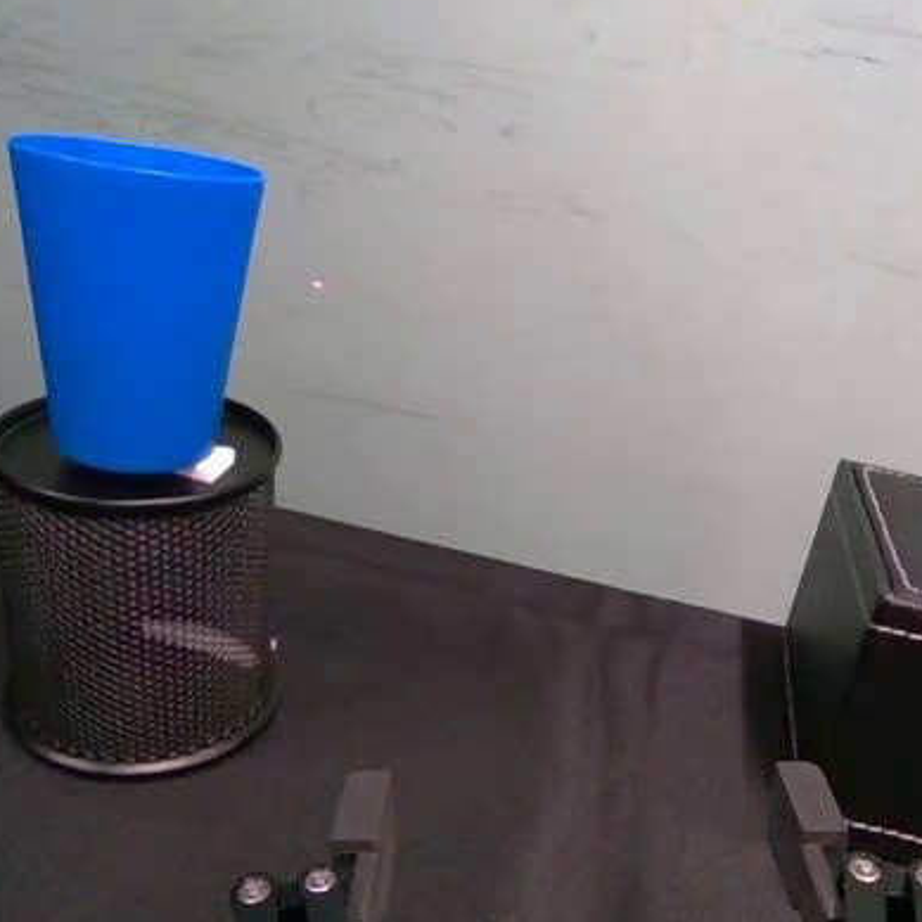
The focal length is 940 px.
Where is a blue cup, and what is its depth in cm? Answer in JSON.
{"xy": [138, 231], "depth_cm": 21.5}
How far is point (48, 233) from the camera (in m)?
0.217
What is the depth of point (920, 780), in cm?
30.1
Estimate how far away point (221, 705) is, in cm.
28.8
